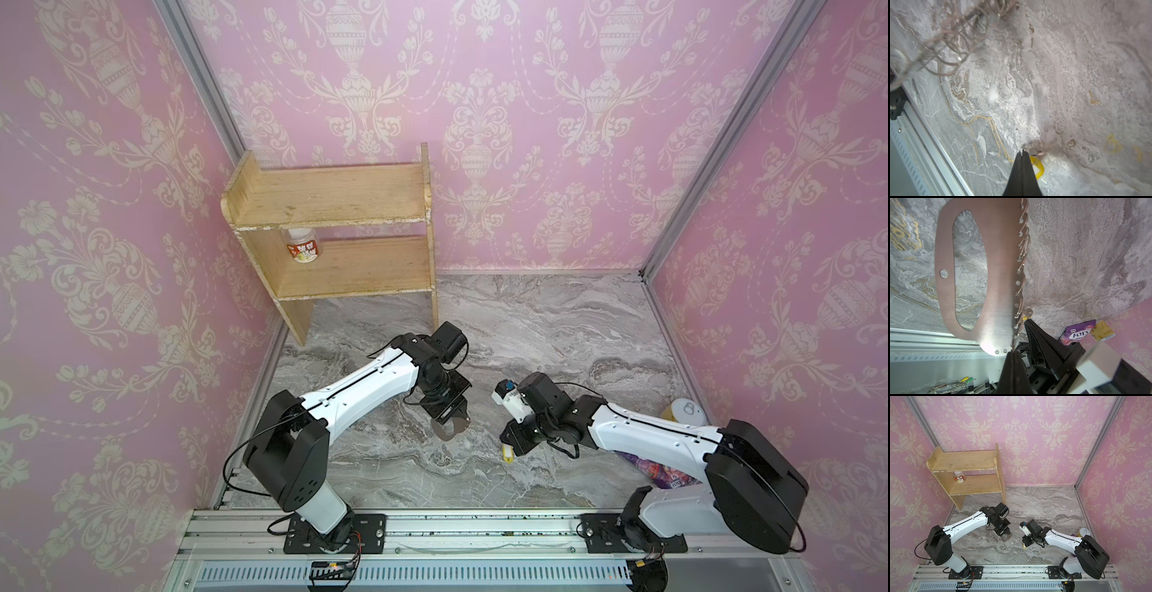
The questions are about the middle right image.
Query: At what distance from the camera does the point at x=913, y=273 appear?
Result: 12.0 centimetres.
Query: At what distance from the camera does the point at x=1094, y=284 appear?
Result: 26.6 centimetres.
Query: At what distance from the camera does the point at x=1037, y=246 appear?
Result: 14.9 centimetres.
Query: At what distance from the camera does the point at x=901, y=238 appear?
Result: 9.6 centimetres.
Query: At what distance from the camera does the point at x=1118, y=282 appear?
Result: 29.9 centimetres.
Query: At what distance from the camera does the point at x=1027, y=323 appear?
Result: 19.9 centimetres.
